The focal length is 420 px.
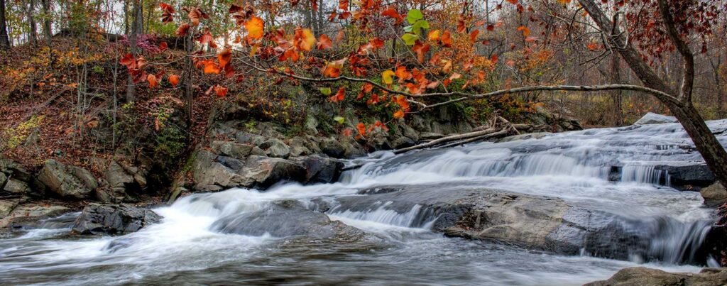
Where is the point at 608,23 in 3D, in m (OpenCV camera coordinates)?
(3.10, -1.51, 5.29)

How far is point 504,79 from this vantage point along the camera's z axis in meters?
22.0

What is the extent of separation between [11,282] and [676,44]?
23.2 feet

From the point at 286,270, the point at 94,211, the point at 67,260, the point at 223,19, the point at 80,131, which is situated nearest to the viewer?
the point at 286,270

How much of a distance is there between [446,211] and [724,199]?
3.45m

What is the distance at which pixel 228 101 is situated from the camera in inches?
504

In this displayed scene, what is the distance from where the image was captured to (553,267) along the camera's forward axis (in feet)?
14.3

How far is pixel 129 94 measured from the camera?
1157cm

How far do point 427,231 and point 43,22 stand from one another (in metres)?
11.8

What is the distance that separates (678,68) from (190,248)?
26410 mm

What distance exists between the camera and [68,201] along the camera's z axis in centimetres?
852

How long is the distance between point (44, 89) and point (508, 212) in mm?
12850

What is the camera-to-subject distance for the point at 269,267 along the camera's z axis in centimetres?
454

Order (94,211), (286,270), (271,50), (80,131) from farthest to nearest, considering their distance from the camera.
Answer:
(80,131), (94,211), (286,270), (271,50)

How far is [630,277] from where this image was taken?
2.67 meters

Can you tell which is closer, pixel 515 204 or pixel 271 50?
pixel 271 50

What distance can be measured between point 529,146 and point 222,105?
29.2 feet

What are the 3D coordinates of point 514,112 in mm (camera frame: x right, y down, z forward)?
(6665, -1349, 18500)

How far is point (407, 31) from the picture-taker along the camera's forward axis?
7.39 ft

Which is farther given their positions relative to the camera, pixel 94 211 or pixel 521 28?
pixel 94 211

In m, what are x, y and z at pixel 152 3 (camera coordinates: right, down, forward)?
(-6.16, -4.08, 12.21)

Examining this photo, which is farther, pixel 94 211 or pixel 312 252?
pixel 94 211

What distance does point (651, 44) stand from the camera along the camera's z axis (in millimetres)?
5855
